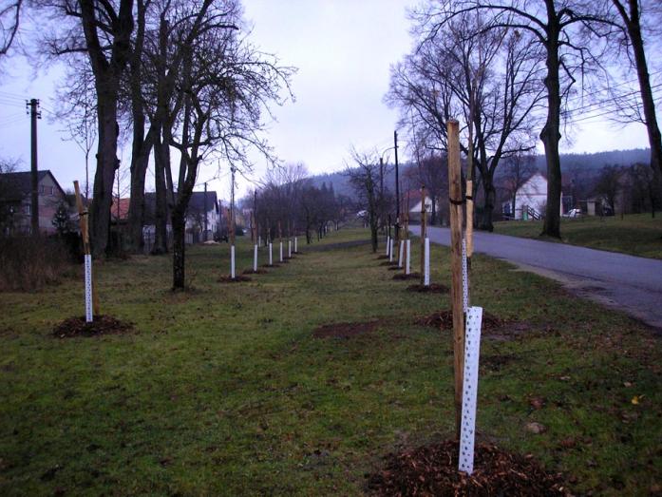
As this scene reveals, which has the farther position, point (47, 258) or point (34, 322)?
point (47, 258)

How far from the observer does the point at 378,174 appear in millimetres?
37685

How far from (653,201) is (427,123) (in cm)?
1836

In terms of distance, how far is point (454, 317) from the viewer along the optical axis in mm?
3568

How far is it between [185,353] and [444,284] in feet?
25.8

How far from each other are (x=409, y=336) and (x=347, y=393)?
7.47ft

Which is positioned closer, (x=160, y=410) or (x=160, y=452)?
(x=160, y=452)

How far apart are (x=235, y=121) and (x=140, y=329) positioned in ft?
22.9

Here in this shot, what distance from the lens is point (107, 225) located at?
884 inches

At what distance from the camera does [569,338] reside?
6.60m

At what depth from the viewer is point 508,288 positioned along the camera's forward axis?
1157cm

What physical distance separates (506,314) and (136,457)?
618cm

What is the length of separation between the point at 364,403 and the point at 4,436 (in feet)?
9.90

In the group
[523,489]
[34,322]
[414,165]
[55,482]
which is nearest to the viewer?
[523,489]

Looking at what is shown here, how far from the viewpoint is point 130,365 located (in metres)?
6.63

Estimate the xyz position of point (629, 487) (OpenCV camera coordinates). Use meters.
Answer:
(1.76, 1.40, 3.30)

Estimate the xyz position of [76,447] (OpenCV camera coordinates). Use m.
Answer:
(-1.98, 1.55, 4.36)

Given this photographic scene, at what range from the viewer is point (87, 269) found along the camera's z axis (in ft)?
28.2

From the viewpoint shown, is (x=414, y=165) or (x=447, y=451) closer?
(x=447, y=451)

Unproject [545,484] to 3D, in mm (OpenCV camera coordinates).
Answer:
(1267, 1391, 3303)

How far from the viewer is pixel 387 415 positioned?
471 centimetres

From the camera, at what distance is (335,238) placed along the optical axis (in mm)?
59562

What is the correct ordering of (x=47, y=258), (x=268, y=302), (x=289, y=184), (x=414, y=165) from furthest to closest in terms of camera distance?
(x=414, y=165), (x=289, y=184), (x=47, y=258), (x=268, y=302)
